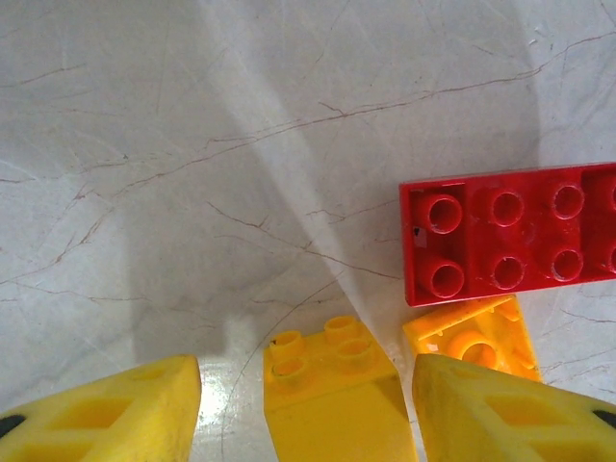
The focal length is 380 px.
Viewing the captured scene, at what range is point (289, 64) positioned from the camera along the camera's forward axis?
10.3 cm

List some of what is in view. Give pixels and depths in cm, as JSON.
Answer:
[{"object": "yellow brick", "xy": [333, 398], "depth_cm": 8.4}, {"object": "orange brick", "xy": [471, 342], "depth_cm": 10.6}, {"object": "red brick", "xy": [511, 231], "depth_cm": 9.4}]

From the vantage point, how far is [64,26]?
0.10 metres

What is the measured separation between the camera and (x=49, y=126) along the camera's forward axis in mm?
99

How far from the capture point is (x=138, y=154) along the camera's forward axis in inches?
4.02

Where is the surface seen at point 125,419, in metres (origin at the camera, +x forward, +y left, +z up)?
(0.062, 0.029, -0.031)

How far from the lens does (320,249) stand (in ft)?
0.36

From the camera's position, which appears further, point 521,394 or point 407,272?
point 407,272

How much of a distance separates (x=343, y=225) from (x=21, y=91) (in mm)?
93

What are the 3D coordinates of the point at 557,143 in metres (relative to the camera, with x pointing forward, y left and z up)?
(0.114, -0.078, 0.027)

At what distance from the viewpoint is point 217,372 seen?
0.11 m

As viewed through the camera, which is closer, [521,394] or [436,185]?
[521,394]

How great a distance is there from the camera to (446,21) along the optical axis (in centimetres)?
10.6

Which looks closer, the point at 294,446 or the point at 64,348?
the point at 294,446

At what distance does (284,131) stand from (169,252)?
0.05m

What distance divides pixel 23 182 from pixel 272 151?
0.07 meters

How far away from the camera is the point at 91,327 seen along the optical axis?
0.353 feet

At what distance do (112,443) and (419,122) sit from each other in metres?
0.10
